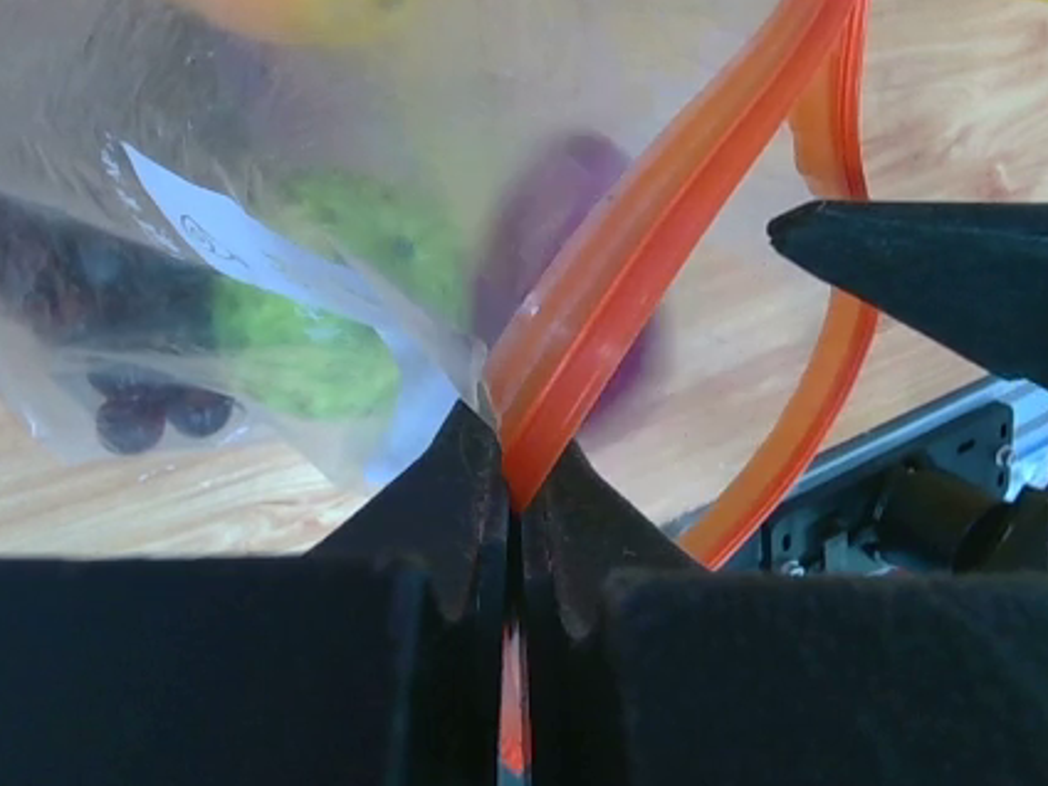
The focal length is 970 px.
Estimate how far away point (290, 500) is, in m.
0.378
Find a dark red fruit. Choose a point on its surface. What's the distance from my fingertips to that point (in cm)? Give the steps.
Where the fingertips would meet: at (512, 403), depth ~ 14.9 cm
Dark red fruit: at (132, 423), depth ~ 33.7 cm
Ahead = object depth - fingertip depth = 33.7 - 14.9 = 18.8 cm
Right of the fingertips ~ -13.4 cm
Down from the fingertips ~ 3.1 cm
Distance = sqrt(ahead**2 + right**2 + down**2) = sqrt(18.8**2 + (-13.4)**2 + 3.1**2) = 23.3 cm
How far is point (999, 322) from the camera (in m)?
0.166
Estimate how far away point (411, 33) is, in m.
0.351
